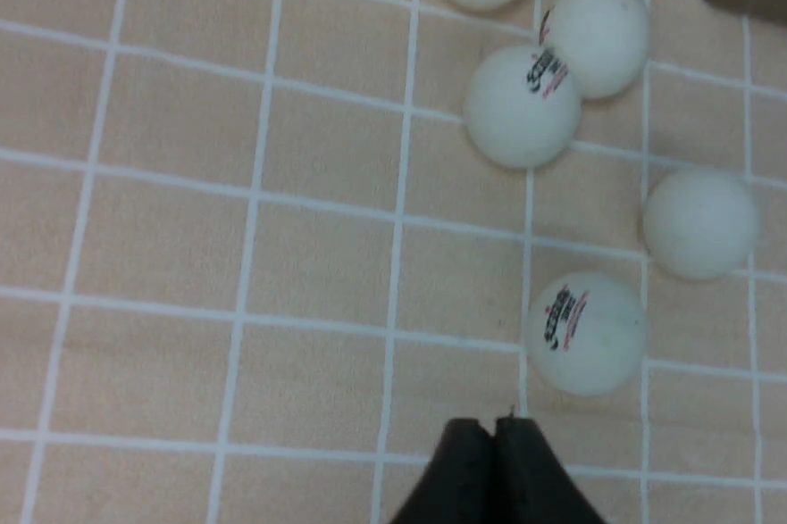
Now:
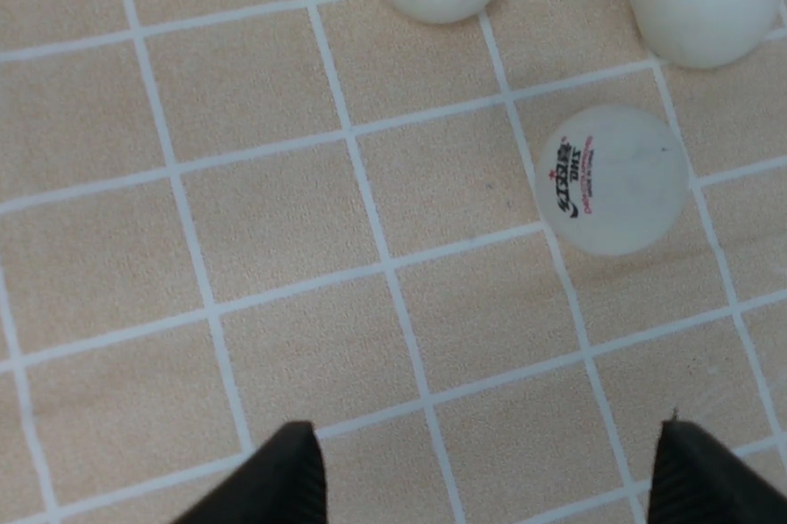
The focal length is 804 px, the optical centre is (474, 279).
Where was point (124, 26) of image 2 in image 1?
[261, 70]
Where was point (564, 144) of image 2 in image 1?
[564, 289]
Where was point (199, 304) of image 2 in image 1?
[232, 308]
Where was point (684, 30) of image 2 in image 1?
[680, 245]
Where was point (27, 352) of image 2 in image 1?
[78, 292]
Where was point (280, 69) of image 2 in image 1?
[366, 151]
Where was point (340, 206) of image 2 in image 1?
[372, 273]
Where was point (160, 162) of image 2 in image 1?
[247, 183]
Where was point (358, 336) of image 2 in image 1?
[347, 381]
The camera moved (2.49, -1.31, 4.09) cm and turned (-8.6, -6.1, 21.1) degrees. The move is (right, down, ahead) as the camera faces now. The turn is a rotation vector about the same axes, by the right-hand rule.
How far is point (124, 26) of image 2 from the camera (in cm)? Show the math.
Match in image 1: (261, 70)
Lens distortion: small
Without the rotation = (261, 70) rotated by (8.6, 6.1, -21.1) degrees = (258, 24)
Disparity in x = 258 - 124 = 134 px
Pixels from centre = 258 - 474 = -216 px
Depth = (focal length * move right - pixels from centre * move ahead) / disparity = (804 * 2.49 - (-216) * 4.09) / 134 = (2001.96 - (-883.44)) / 134 = 2885.4 / 134 = 21.5 cm
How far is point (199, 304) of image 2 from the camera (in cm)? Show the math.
Match in image 1: (232, 308)
Lens distortion: small
Without the rotation = (232, 308) rotated by (8.6, 6.1, -21.1) degrees = (325, 258)
Disparity in x = 325 - 199 = 126 px
Pixels from centre = 325 - 474 = -149 px
Depth = (focal length * move right - pixels from centre * move ahead) / disparity = (804 * 2.49 - (-149) * 4.09) / 126 = (2001.96 - (-609.41)) / 126 = 2611.37 / 126 = 20.7 cm
